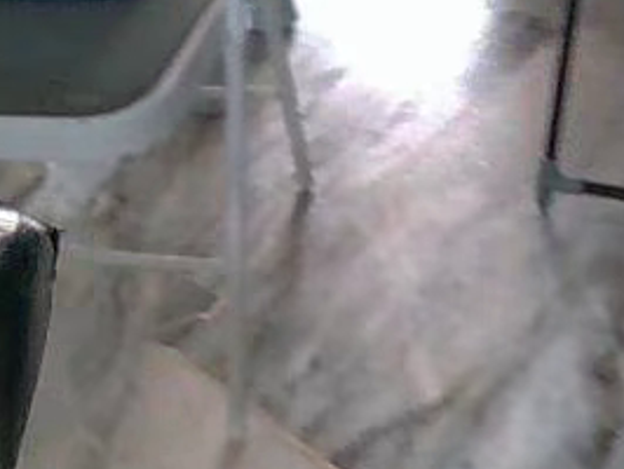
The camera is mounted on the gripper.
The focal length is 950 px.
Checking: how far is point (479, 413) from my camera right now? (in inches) It's 40.3 in away.
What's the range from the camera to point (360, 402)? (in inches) Point (360, 402) sits about 41.2 in away.
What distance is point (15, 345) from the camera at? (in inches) 3.4 in.
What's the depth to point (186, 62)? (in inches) That's 33.5 in.
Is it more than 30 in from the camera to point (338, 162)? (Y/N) Y
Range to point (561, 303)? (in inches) It's 44.5 in away.
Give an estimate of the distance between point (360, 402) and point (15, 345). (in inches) Roughly 38.5 in.
